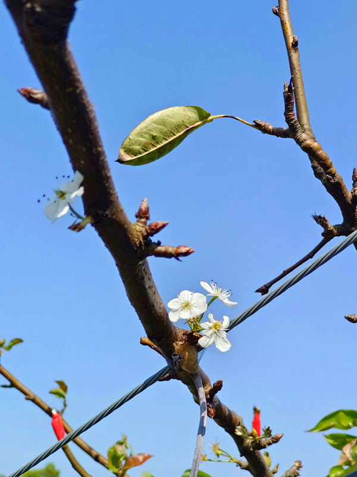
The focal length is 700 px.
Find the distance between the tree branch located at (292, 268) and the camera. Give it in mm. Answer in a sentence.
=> The estimated depth of the tree branch located at (292, 268) from the camera is 645 millimeters.
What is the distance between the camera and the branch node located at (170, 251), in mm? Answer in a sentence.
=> The estimated depth of the branch node located at (170, 251) from the camera is 489 millimeters.
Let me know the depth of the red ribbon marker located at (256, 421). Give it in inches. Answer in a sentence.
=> The depth of the red ribbon marker located at (256, 421) is 27.7 inches.
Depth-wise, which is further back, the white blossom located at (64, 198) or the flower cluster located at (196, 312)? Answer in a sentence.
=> Of the pair the white blossom located at (64, 198) and the flower cluster located at (196, 312), the one farther out is the flower cluster.
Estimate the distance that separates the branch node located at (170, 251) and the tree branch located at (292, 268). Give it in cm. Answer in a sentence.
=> The distance separating the branch node located at (170, 251) and the tree branch located at (292, 268) is roughly 19.2 centimeters.
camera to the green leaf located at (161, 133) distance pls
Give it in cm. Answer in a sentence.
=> Seen from the camera, the green leaf located at (161, 133) lies at a depth of 59.3 centimeters.
